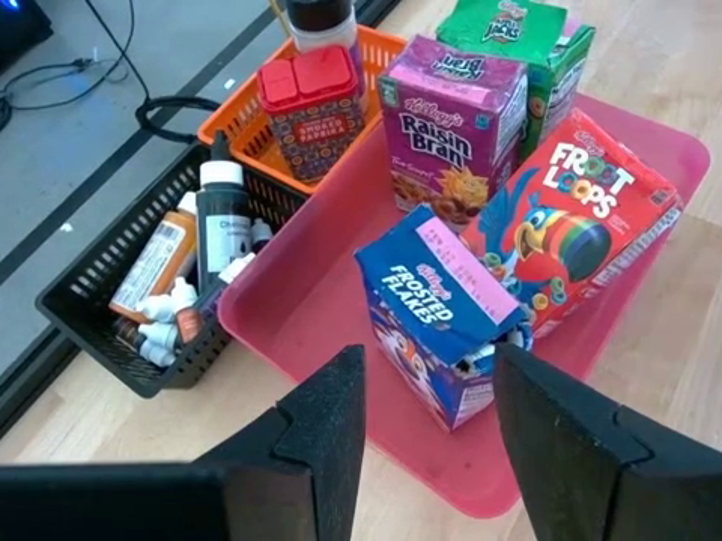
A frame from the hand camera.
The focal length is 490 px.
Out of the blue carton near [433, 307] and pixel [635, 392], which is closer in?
the blue carton near [433, 307]
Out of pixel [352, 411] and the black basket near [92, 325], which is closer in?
pixel [352, 411]
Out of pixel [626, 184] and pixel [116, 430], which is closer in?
pixel [626, 184]
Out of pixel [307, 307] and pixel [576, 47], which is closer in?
pixel [576, 47]
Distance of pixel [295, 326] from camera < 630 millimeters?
yes
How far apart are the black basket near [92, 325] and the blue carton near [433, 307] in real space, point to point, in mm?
240 millimeters
